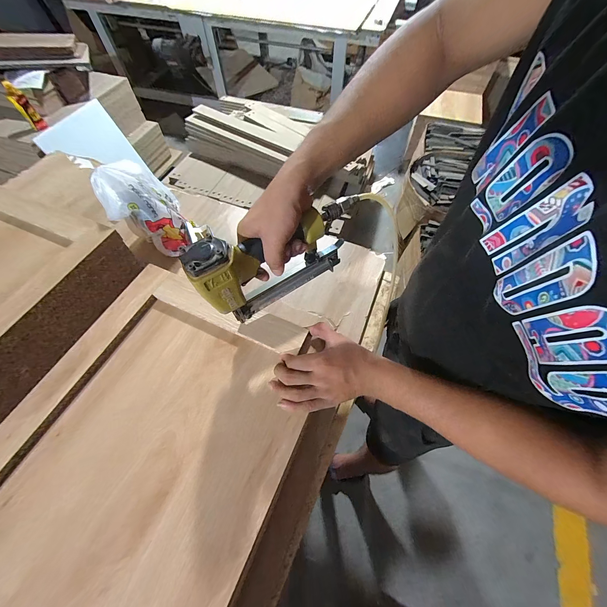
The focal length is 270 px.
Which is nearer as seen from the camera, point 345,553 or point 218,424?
point 218,424

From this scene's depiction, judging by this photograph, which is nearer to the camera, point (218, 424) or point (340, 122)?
point (340, 122)

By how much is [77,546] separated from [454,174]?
1734mm

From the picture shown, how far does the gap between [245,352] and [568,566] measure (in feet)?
5.099

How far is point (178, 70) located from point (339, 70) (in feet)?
4.015

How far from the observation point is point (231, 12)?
168.5 cm

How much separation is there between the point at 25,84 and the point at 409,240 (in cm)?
202.0

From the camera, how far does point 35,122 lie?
1.318m

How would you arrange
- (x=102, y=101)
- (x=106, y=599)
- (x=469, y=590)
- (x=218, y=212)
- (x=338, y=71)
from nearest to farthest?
(x=106, y=599) < (x=218, y=212) < (x=469, y=590) < (x=102, y=101) < (x=338, y=71)

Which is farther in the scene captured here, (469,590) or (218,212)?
(469,590)

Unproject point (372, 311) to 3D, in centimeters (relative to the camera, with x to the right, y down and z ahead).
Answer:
(16.7, 1.8, 64.7)

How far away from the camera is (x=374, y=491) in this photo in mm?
1141

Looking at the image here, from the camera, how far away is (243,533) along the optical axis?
34.5 cm

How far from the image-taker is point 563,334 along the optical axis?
0.635 feet

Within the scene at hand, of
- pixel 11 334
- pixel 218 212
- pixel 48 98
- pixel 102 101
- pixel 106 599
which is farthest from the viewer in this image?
pixel 102 101

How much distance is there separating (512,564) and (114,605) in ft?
4.840

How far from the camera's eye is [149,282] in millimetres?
523

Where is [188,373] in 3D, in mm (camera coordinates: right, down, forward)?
(-191, 116, 448)

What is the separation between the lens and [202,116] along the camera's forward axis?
1460 millimetres

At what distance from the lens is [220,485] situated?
1.216ft

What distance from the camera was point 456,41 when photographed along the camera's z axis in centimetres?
28.4

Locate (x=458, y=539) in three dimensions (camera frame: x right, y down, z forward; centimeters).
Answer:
(63.8, 97.5, 111.2)

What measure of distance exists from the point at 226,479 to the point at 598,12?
0.542 meters
